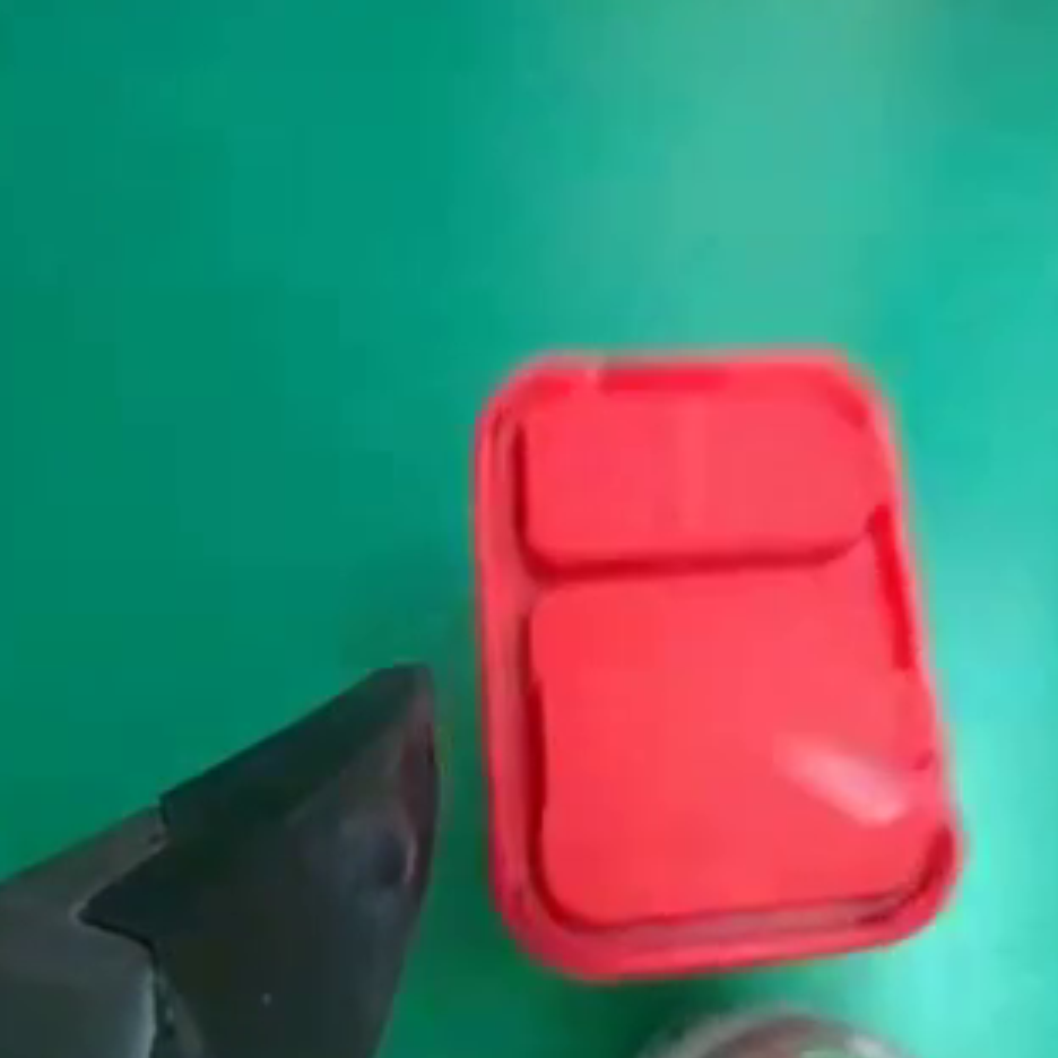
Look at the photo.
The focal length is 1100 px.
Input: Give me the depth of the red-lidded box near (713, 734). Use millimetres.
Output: 106
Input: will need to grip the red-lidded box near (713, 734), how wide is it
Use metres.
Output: 0.04
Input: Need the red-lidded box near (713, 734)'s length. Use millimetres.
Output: 62
